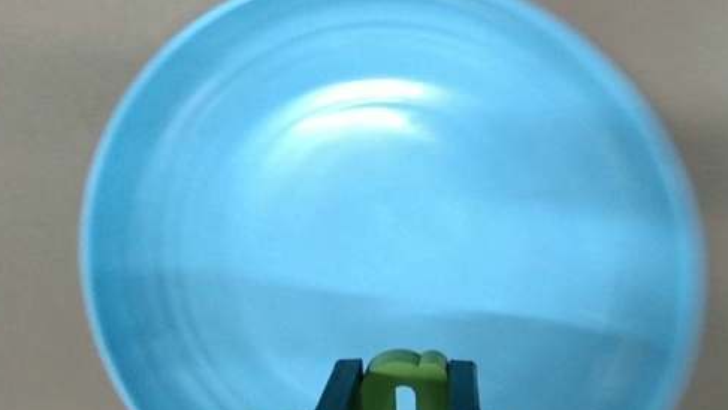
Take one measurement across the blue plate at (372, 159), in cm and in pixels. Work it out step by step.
Physical size ≈ 20.3 cm
Edge pixels: (84, 207), (695, 212)
Apparent size = √((695 - 84)² + (212 - 207)²) = 611 px
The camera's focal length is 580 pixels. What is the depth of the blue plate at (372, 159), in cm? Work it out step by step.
Distance from the camera = focal length · physical size / apparent size = 580 · 20.3 / 611 = 19.3 cm
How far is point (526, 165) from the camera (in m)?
0.196
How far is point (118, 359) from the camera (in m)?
0.195
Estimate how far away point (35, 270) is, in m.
0.227
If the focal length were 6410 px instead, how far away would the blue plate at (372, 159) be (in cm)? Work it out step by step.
Distance from the camera = focal length · physical size / apparent size = 6410 · 20.3 / 611 = 213.0 cm
